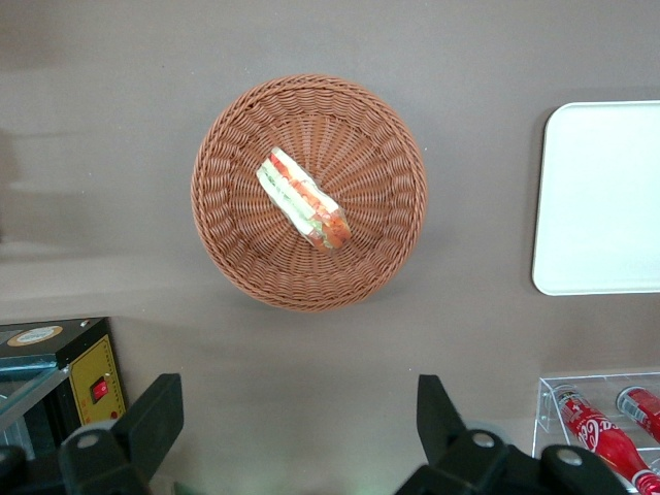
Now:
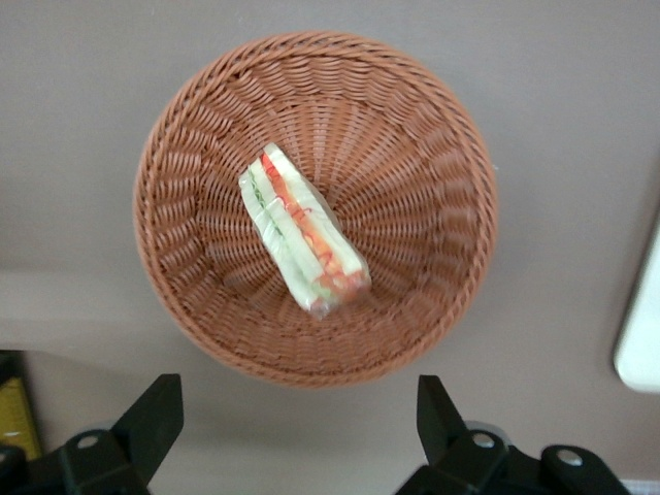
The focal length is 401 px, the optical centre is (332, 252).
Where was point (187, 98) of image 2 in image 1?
[221, 122]
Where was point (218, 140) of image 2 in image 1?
[240, 149]
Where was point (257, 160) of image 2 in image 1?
[267, 159]
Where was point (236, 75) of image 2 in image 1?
[251, 106]
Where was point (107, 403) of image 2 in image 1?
[170, 352]
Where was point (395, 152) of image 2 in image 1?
[357, 145]
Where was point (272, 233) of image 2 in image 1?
[282, 198]
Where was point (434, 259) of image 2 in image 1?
[392, 214]
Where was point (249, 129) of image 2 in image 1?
[259, 140]
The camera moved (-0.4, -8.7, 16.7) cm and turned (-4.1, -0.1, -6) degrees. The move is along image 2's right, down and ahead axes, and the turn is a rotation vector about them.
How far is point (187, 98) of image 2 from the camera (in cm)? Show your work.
Same point in image 1: (221, 122)
Lens distortion: small
With the camera's turn undone = (221, 122) rotated by (4.1, 0.1, 6) degrees = (235, 78)
Parallax in x = 235 - 187 = 48 px
Pixels from centre = 235 - 332 = -97 px
Depth = (focal length * move right - pixels from centre * move ahead) / parallax = (401 * (-0.4) - (-97) * 16.7) / 48 = (-160.4 - (-1619.9)) / 48 = 1459.5 / 48 = 30.4 cm
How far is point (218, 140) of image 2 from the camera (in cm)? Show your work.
Same point in image 1: (240, 149)
Lens distortion: small
With the camera's turn undone = (240, 149) rotated by (4.1, 0.1, 6) degrees = (252, 109)
Parallax in x = 252 - 218 = 34 px
Pixels from centre = 252 - 332 = -80 px
Depth = (focal length * move right - pixels from centre * move ahead) / parallax = (401 * (-0.4) - (-80) * 16.7) / 34 = (-160.4 - (-1336)) / 34 = 1175.6 / 34 = 34.6 cm
